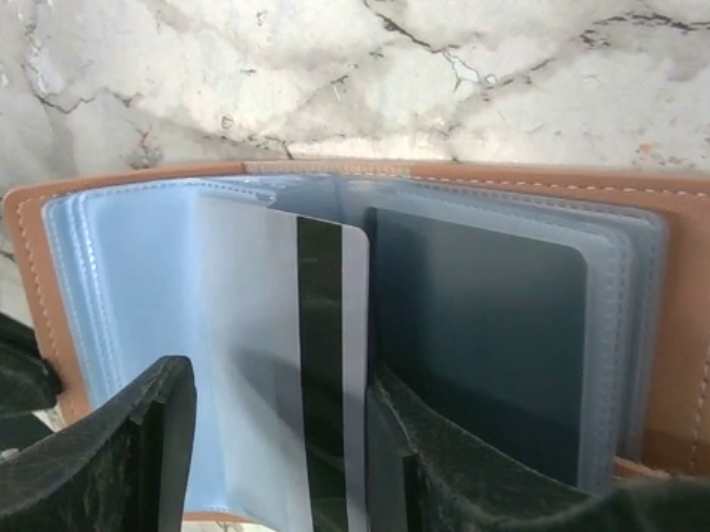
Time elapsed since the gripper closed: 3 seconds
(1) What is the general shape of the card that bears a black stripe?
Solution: The card is rectangular with rounded corners.
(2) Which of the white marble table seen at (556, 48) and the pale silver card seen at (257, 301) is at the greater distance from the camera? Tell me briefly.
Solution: The more distant is the pale silver card.
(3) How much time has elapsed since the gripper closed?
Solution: The elapsed time since the gripper closed is 3 seconds.
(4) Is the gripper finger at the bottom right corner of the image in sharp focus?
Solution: No, the dark part in the bottom right corner appears blurred.
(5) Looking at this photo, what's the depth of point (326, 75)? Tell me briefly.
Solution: It's 5.5 in away.
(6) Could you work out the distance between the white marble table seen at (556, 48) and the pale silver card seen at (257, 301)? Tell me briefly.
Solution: Approximately 3.0 in.
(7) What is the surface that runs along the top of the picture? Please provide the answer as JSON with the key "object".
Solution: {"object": "marble-patterned surface"}
